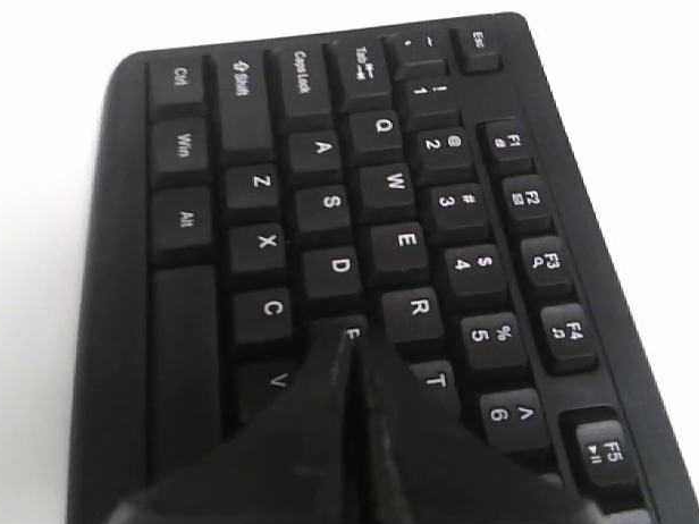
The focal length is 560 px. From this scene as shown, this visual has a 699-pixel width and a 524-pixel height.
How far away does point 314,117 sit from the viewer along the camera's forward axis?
0.165 metres

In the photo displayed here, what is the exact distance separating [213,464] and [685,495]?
0.116m

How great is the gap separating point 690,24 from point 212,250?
19.1 cm

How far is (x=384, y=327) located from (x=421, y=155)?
0.051 metres

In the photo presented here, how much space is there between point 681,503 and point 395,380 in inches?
3.33

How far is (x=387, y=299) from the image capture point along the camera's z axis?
144 mm

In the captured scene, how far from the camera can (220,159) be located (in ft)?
0.528

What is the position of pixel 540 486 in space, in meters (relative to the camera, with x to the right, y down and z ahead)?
(0.020, 0.024, 0.061)

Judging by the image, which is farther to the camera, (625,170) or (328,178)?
(625,170)

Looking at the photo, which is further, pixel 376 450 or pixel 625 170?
pixel 625 170

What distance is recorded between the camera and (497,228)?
155mm

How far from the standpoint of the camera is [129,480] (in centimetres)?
13.2

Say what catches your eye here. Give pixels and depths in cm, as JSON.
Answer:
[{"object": "stiff keyboard", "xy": [126, 275], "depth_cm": 15.1}]

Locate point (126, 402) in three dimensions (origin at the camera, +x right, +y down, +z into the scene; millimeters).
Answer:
(-54, 34, 138)

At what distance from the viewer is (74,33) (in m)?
0.196

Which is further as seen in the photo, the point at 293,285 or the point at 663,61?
the point at 663,61

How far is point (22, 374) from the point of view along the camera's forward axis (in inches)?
6.00

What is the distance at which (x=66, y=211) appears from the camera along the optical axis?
0.170 m
